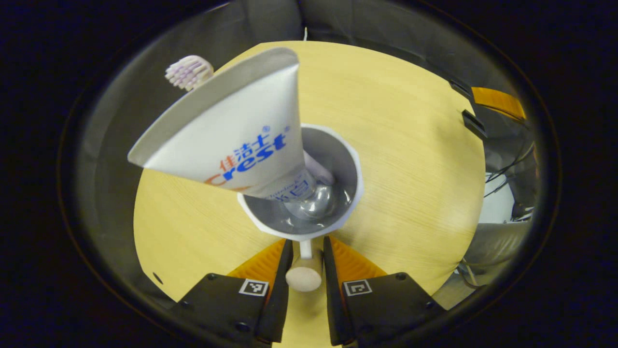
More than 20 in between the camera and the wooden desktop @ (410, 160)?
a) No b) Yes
a)

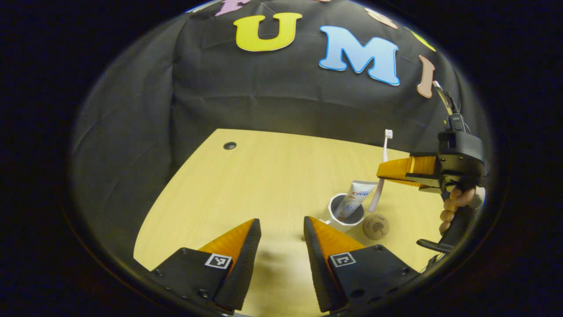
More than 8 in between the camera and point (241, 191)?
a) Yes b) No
a)

